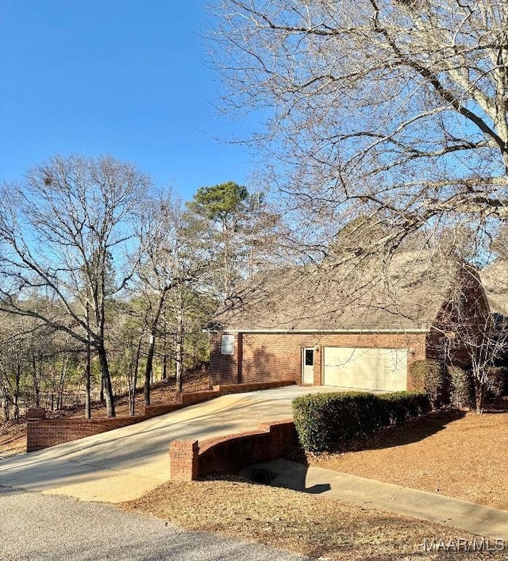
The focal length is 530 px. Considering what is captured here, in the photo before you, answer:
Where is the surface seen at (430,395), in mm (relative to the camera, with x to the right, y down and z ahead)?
(5797, 3778, 17328)

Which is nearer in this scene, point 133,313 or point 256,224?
point 256,224

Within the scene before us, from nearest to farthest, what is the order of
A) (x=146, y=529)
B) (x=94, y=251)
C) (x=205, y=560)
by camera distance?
(x=205, y=560)
(x=146, y=529)
(x=94, y=251)

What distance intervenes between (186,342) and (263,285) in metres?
15.9

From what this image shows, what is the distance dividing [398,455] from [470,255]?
607cm

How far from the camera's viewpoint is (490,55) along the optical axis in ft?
22.8

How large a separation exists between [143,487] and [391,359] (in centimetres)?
1123

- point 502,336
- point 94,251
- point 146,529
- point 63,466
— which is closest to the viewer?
point 146,529

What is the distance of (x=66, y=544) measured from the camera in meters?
6.09

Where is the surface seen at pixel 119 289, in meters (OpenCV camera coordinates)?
(-4.87, 0.32, 19.12)

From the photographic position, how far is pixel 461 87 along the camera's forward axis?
8.10 meters

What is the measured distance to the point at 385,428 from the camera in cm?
1505

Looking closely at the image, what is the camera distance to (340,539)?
5953 mm

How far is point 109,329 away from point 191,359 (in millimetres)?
14702

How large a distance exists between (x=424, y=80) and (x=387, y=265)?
2.82 meters

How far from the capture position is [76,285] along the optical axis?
2027 centimetres

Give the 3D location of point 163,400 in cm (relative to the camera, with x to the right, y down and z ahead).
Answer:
(-457, 602, 2653)

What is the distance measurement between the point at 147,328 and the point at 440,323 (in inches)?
462

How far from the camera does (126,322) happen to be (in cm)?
2239

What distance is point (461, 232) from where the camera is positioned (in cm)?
792

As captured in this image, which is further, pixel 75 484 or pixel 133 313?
pixel 133 313

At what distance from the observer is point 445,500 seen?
9.48 m

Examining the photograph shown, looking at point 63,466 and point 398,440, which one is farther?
point 398,440
